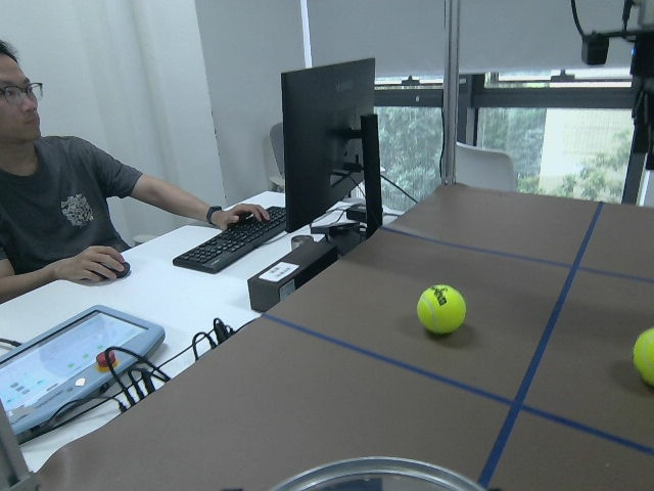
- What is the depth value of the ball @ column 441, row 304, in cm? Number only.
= 65.9
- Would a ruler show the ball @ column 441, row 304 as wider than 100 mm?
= no
